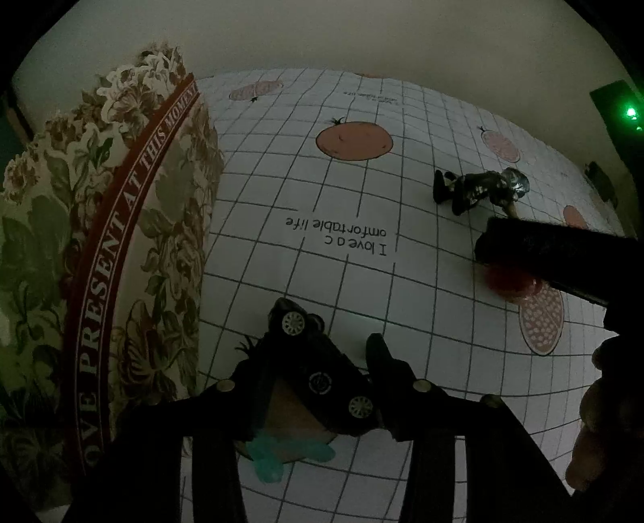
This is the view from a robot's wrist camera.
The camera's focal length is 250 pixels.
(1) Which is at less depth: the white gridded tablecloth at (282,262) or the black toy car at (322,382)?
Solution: black toy car
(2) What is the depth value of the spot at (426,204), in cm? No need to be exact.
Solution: 17
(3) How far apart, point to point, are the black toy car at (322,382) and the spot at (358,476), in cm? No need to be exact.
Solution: 7
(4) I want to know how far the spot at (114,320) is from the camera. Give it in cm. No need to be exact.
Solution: 6
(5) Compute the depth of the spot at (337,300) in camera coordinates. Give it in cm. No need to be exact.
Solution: 14
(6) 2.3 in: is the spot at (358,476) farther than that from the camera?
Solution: Yep
